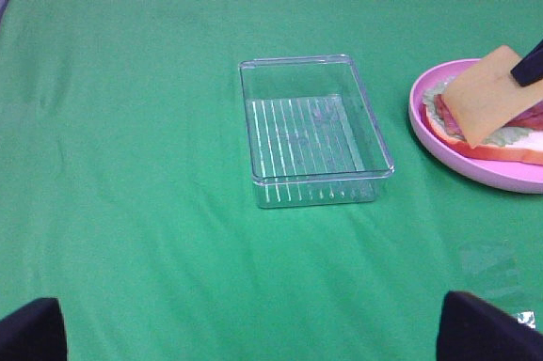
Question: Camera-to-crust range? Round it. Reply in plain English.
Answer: Seen from the camera, the crust lies at a depth of 49 cm.

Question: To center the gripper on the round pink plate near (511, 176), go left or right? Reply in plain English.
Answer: In the photo, the round pink plate is found to the right of the gripper.

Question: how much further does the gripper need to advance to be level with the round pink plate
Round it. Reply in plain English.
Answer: The axial distance from the jaws to the round pink plate is 33 cm.

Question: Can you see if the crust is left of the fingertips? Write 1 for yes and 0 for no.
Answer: 0

